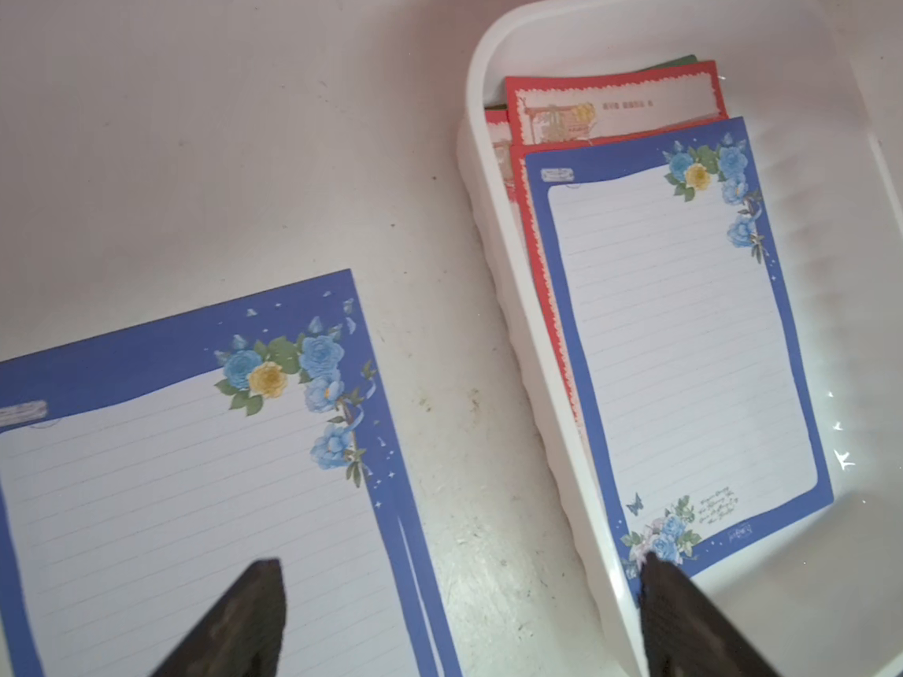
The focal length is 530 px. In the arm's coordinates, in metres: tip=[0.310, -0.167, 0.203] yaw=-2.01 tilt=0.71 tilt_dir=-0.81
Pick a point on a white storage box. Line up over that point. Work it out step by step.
White storage box: at (851, 588)
Where the gripper would land: (351, 466)
Gap right in the image ≈ 0.281 m
Gap up in the image ≈ -0.070 m
Image right, in the arm's axes = (cos(yaw), sin(yaw)) = (cos(-2.01), sin(-2.01)) = (-0.425, -0.905)
Image up, in the arm's axes = (-sin(yaw), cos(yaw)) = (0.905, -0.425)
Move = gap right × image right + gap up × image up = 0.281 × (-0.425, -0.905) + (-0.070) × (0.905, -0.425) = (-0.183, -0.225) m
Target = tip + move = (0.310, -0.167) + (-0.183, -0.225) = (0.127, -0.392) m
Distance to move = √((-0.183)² + (-0.225)²) = 0.290 m
Already lined up (within 0.02 m)? 0.290 ≥ 0.02, so no
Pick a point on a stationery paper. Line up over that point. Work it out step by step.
Stationery paper: at (179, 447)
Where the gripper would land: (351, 466)
Gap right in the image ≈ -0.079 m
Gap up in the image ≈ 0.011 m
Image right, in the arm's axes = (cos(yaw), sin(yaw)) = (cos(-2.01), sin(-2.01)) = (-0.425, -0.905)
Image up, in the arm's axes = (-sin(yaw), cos(yaw)) = (0.905, -0.425)
Move = gap right × image right + gap up × image up = -0.079 × (-0.425, -0.905) + 0.011 × (0.905, -0.425) = (0.044, 0.067) m
Target = tip + move = (0.310, -0.167) + (0.044, 0.067) = (0.354, -0.100) m
Distance to move = √(0.044² + 0.067²) = 0.080 m
Already lined up (within 0.02 m)? 0.080 ≥ 0.02, so no
